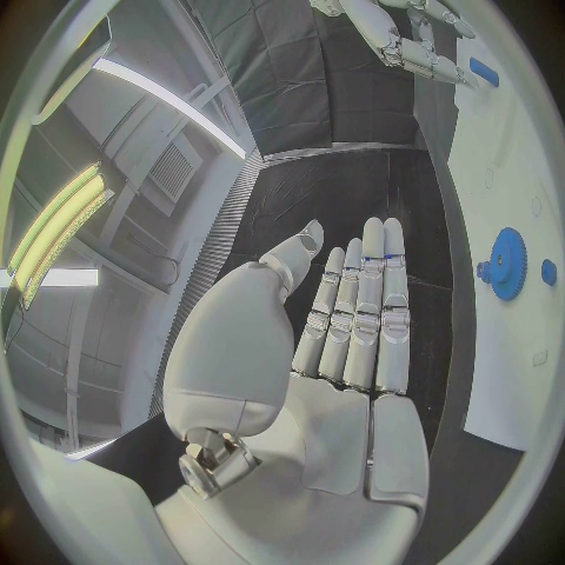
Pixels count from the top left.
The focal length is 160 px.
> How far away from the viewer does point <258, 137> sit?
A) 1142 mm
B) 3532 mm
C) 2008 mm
A
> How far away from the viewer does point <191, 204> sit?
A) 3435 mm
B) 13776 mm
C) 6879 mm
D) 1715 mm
D
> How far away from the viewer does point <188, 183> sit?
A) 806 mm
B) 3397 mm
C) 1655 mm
C
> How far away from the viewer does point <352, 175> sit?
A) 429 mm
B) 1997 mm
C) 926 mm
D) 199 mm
C
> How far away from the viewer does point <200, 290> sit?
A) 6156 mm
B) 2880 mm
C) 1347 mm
C
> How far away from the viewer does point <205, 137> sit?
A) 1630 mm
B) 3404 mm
A
